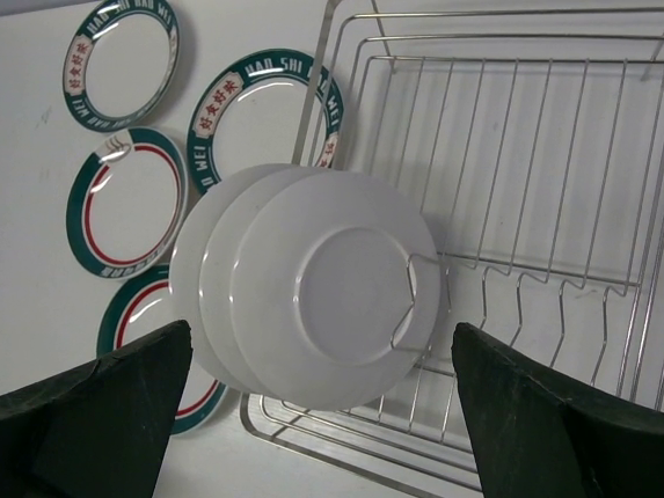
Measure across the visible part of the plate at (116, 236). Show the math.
Real size ≈ 19.6 cm
Edges: (95, 273), (160, 133)
Size in pixels = √((160 - 95)² + (273 - 133)²) = 154 px
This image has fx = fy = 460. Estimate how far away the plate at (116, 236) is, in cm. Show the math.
Depth = focal length · real size / size in pixels = 460 · 19.6 / 154 = 58.5 cm
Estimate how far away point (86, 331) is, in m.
0.597
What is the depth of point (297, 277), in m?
0.333
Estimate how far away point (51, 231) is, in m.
0.641
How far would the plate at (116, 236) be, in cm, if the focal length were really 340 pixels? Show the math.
Depth = focal length · real size / size in pixels = 340 · 19.6 / 154 = 43.3 cm
